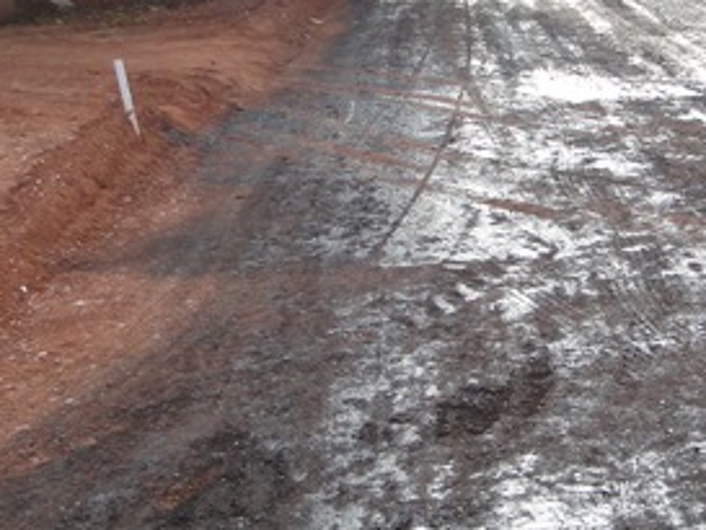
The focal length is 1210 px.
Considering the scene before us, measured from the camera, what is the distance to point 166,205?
27.6ft

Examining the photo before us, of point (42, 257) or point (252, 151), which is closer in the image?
point (42, 257)

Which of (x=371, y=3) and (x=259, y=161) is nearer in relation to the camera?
(x=259, y=161)

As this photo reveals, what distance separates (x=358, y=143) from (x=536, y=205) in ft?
8.10

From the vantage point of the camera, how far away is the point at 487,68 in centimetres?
1250

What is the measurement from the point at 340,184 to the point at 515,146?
4.98 ft

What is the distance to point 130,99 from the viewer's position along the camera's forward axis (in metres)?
10.1

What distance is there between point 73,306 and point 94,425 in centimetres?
162

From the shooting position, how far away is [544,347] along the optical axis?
5.36 metres

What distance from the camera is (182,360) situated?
5.71 metres

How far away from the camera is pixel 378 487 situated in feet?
14.2

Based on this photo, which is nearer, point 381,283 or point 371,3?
point 381,283

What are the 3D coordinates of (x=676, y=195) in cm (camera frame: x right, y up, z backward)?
(205, 44, -747)

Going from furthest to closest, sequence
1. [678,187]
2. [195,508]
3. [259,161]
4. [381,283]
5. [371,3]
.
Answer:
1. [371,3]
2. [259,161]
3. [678,187]
4. [381,283]
5. [195,508]

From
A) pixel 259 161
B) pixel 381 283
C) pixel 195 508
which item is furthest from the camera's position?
pixel 259 161

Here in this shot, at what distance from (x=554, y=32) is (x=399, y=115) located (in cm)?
482

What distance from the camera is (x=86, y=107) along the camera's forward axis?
35.0 ft

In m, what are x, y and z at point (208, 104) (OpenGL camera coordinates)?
(-1.29, 1.47, -11.28)

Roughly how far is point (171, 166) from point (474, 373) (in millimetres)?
4794

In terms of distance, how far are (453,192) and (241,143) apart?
2.58 meters

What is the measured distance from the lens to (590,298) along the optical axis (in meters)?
5.89

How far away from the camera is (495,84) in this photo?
38.2 feet

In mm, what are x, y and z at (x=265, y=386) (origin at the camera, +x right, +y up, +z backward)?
(-365, -518, -5298)
